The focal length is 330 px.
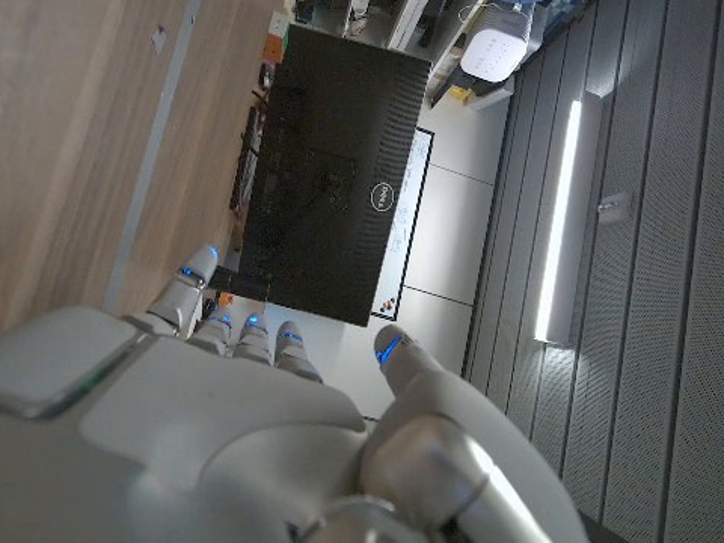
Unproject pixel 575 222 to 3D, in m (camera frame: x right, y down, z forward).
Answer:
(1.025, -0.219, 1.781)

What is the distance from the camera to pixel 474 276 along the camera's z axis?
95.61 inches

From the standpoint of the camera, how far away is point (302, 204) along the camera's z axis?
80.6 centimetres

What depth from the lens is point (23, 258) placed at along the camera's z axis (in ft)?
0.42

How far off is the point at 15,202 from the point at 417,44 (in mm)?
2343

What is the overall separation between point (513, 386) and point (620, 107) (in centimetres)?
136.0

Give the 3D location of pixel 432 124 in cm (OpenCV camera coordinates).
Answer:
(43.9, -88.5, 227.4)

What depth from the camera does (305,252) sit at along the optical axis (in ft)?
2.71

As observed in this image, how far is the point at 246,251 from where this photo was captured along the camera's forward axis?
80.1 centimetres

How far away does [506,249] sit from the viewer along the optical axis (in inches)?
88.16

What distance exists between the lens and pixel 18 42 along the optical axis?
0.11 meters

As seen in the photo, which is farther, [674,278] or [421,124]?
[421,124]

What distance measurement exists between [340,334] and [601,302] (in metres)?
1.36

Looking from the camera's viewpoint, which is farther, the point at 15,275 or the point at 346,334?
the point at 346,334

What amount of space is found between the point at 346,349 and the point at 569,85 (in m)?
1.90

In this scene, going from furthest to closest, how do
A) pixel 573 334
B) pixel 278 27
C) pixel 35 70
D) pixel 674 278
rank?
1. pixel 573 334
2. pixel 674 278
3. pixel 278 27
4. pixel 35 70

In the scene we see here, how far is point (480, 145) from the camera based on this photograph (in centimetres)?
236.8

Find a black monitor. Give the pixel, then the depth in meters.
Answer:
(337, 181), 0.813 meters
